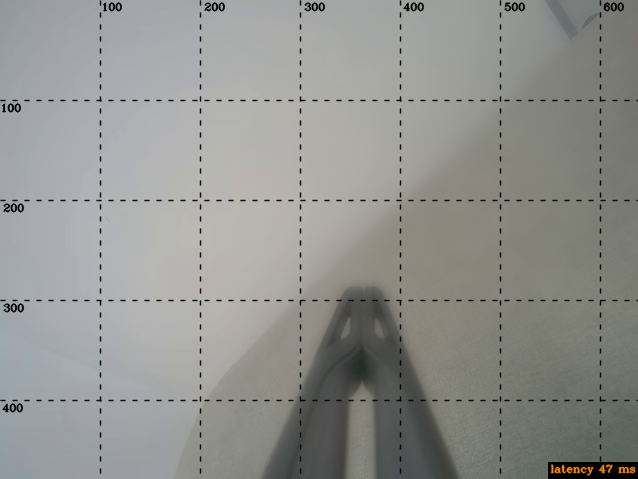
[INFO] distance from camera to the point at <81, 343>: 94 cm
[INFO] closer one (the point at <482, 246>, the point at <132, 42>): The point at <482, 246>
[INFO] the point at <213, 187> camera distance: 65 cm
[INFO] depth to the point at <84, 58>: 53 cm
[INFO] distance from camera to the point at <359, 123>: 56 cm
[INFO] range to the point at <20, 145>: 62 cm
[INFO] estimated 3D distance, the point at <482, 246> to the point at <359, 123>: 39 cm
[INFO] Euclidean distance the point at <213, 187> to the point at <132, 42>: 25 cm
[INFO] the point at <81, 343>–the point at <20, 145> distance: 56 cm
